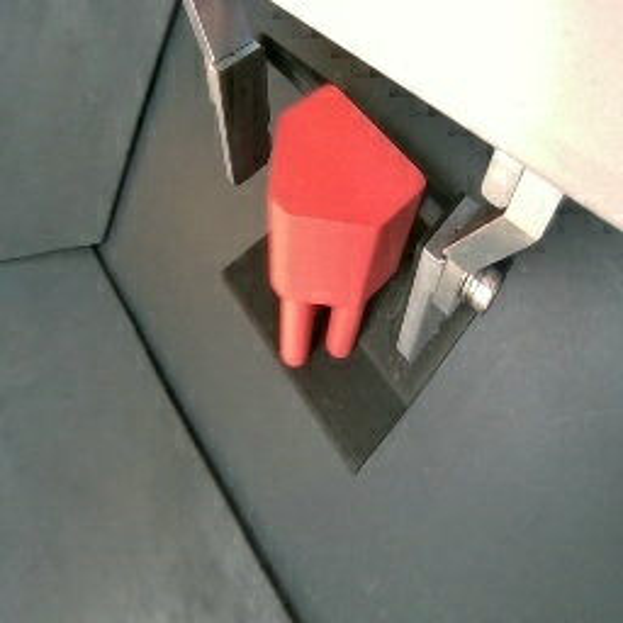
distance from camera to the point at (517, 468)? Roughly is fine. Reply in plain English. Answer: The point at (517, 468) has a depth from the camera of 19 centimetres.
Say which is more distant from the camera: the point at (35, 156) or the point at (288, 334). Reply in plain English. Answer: Depth comparison of the point at (35, 156) and the point at (288, 334): the farther is the point at (35, 156).
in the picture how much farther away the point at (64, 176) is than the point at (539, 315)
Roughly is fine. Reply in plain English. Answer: The offset in depth of the point at (64, 176) relative to the point at (539, 315) is 16 centimetres.
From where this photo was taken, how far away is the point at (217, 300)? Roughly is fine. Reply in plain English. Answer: The point at (217, 300) has a depth from the camera of 29 centimetres.
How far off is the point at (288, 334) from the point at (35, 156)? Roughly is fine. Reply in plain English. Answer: The 3D distance between the point at (35, 156) and the point at (288, 334) comes to 28 centimetres.
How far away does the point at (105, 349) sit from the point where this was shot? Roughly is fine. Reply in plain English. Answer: The z-distance from the camera to the point at (105, 349) is 34 centimetres.
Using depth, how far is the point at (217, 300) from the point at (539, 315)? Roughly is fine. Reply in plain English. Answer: Going straight from the point at (217, 300) to the point at (539, 315) covers 21 centimetres.
